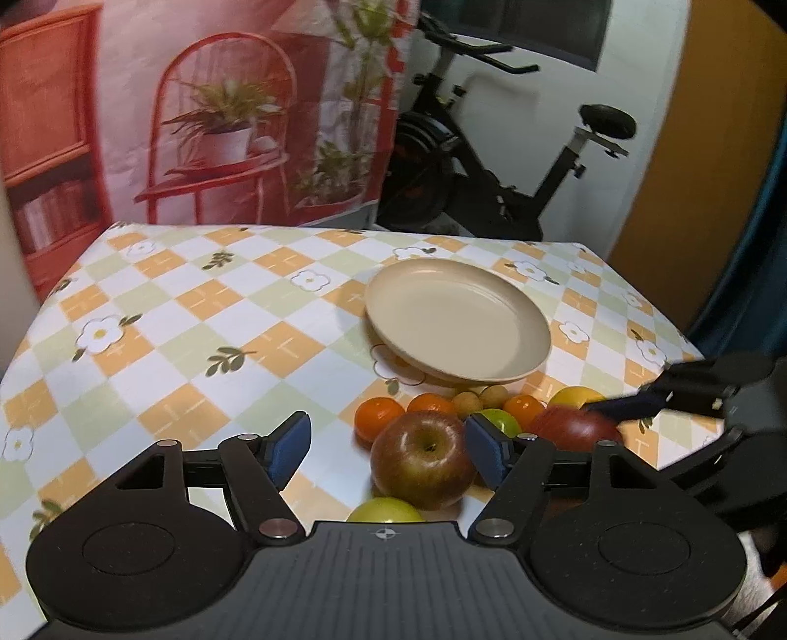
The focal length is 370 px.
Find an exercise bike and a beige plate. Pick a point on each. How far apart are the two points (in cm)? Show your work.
Exercise bike: at (422, 187), depth ~ 137.7 cm
Beige plate: at (460, 323), depth ~ 37.8 cm
Difference across the image ~ 56.5 cm
Depth difference = 137.7 - 37.8 = 99.9 cm
Straight-line distance = sqrt(difference across the image**2 + depth difference**2) = sqrt(56.5**2 + 99.9**2) = 114.8 cm
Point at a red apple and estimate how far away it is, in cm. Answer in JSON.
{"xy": [422, 465], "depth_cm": 19.3}
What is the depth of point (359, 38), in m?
0.843
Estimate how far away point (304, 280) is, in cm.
40.0
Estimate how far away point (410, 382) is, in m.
0.311
